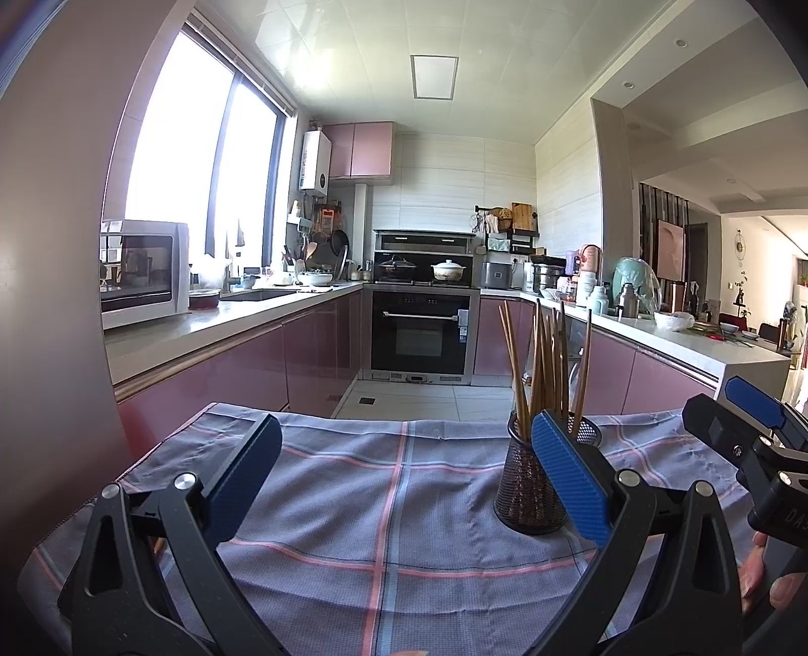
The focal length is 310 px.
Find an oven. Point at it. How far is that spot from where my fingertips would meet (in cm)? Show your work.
Where the fingertips would meet: at (405, 407), depth ≈ 13.1 cm
Oven: at (422, 329), depth ≈ 245.8 cm
Forward = object depth - fingertip depth = 245.8 - 13.1 = 232.7 cm
Right of the fingertips ≈ 12.7 cm
Down from the fingertips ≈ -1.2 cm
Total distance = √(forward² + right² + down²) = √(232.7² + 12.7² + (-1.2)²) = 233.0 cm
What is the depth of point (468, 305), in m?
2.39
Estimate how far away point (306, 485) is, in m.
0.28
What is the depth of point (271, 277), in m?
1.86
